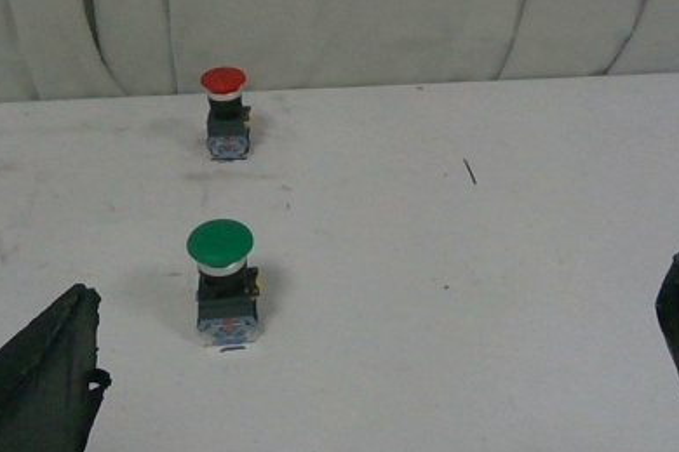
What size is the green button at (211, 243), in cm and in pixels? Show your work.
Physical size ≈ 3.8 cm
Endpoints: (187, 243), (253, 243)
Size in pixels = 253 - 187 = 66 px
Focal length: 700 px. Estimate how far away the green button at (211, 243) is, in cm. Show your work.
Distance from the camera = focal length * physical size / size in pixels = 700 * 3.8 / 66 = 40.3 cm
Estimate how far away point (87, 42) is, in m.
0.663
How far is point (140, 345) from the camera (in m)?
0.432
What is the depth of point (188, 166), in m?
0.603
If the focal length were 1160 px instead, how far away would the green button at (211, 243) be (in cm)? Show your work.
Distance from the camera = focal length * physical size / size in pixels = 1160 * 3.8 / 66 = 66.8 cm
